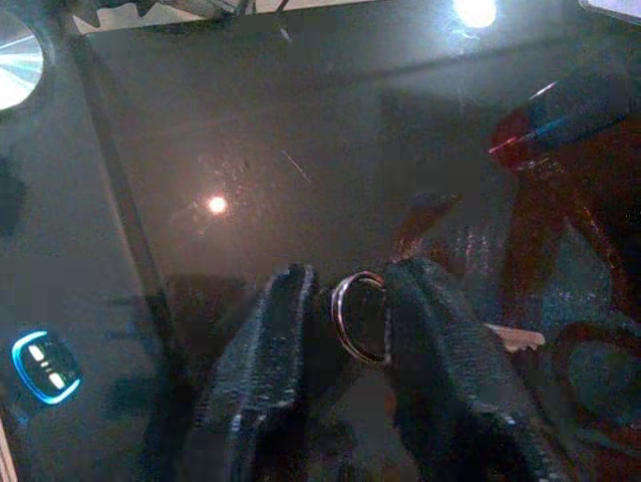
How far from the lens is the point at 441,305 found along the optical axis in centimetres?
7.8

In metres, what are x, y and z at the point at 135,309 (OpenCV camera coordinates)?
(-0.050, 0.019, 0.111)

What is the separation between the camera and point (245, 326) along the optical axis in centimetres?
7.8

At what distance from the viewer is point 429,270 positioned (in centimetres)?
9.0

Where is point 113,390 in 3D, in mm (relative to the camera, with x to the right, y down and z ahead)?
(-53, 38, 105)

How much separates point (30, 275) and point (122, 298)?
0.076ft

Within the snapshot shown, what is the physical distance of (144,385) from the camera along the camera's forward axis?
0.107 metres

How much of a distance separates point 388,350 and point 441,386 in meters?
0.032

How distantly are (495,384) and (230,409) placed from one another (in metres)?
0.041

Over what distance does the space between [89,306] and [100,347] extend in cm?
1.1

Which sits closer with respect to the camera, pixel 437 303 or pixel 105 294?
pixel 437 303

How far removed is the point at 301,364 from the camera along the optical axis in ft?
0.226

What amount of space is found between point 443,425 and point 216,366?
0.129 ft

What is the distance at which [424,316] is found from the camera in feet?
0.250

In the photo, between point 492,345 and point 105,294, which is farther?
point 105,294

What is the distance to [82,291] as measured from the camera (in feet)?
0.356

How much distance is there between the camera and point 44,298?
105 millimetres

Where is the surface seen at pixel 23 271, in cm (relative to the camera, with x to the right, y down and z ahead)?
(-7.7, 0.8, 10.5)

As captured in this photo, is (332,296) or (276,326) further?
(332,296)

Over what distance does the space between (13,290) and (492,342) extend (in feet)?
0.372

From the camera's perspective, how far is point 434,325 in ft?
0.242
